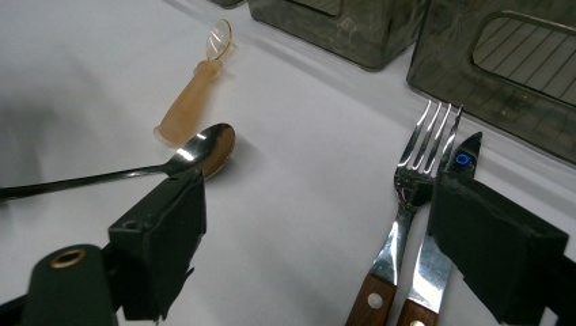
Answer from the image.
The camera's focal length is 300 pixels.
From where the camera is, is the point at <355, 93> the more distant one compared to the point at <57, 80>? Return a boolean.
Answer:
False
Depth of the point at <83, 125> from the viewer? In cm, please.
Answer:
22 cm.
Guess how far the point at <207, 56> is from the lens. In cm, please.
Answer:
It's about 26 cm away.
